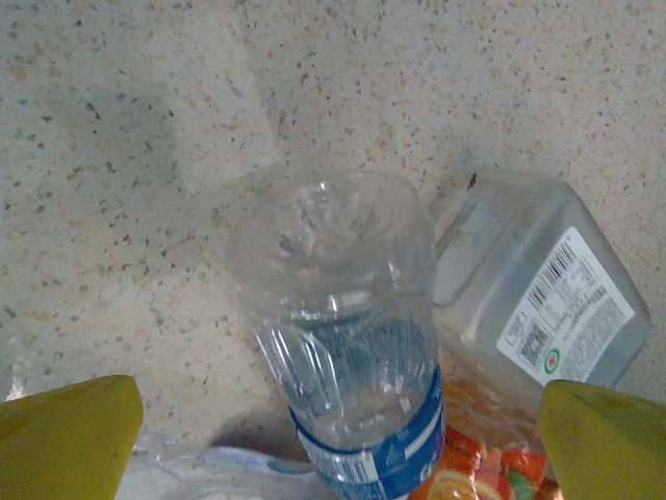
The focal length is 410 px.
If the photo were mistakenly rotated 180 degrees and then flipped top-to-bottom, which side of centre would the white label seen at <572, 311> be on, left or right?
Left
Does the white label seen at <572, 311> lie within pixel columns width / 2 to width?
Yes
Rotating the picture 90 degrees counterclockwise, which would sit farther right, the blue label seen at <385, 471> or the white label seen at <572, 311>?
The blue label
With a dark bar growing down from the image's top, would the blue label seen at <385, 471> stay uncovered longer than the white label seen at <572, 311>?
Yes
